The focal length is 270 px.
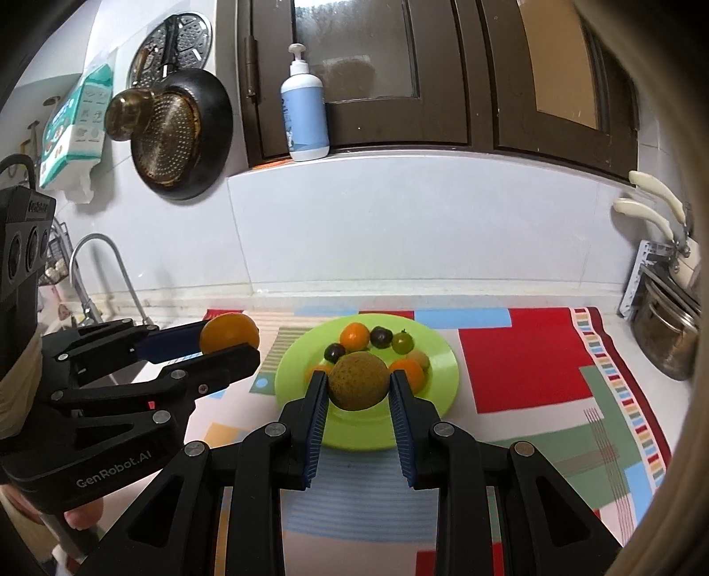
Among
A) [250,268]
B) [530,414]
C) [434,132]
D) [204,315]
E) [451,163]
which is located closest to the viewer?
[530,414]

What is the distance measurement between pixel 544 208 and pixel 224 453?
0.44 metres

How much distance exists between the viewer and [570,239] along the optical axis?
0.33m

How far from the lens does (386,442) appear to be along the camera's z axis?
0.23m

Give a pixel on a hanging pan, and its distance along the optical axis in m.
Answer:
(181, 140), 0.275 m

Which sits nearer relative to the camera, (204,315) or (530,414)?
(530,414)

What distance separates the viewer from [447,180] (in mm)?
323

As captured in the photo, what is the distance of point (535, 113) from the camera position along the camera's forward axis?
28.8cm

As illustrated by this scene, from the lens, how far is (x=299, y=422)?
8.1cm

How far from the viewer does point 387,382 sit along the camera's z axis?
4.33 inches

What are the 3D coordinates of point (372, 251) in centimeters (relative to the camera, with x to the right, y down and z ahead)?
(1.9, -7.7, 39.4)

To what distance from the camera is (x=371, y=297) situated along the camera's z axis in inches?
16.45

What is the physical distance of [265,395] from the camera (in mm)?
313

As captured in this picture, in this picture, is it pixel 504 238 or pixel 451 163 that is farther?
pixel 504 238

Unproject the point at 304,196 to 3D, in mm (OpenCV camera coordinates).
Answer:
(-77, -152, 358)

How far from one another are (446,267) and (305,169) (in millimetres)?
248

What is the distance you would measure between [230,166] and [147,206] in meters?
0.21

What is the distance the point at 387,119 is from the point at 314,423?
1.363 feet

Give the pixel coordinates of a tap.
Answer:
(113, 244)
